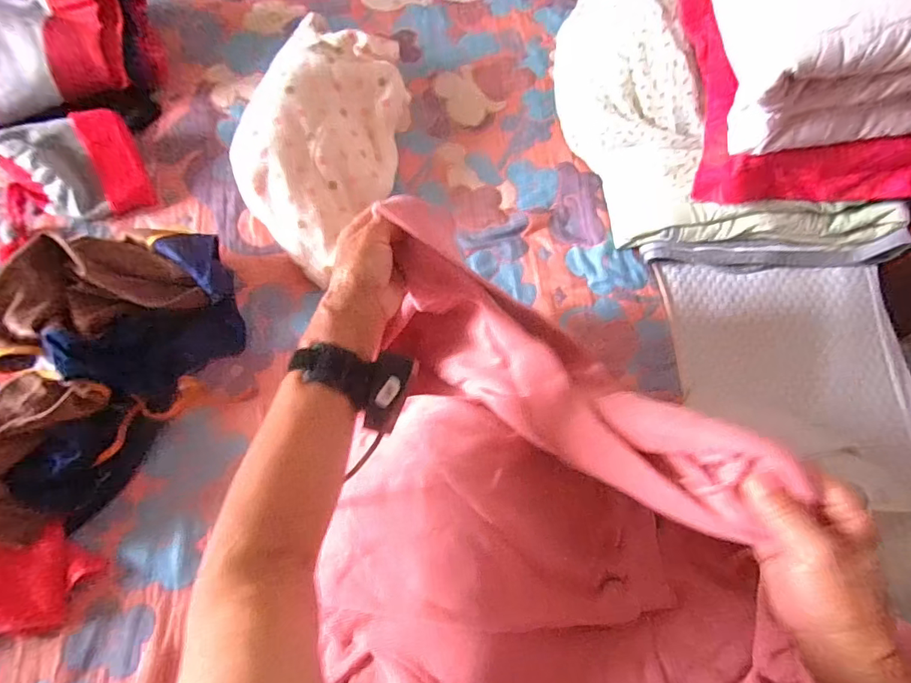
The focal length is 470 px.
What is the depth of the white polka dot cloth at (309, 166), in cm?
67.3
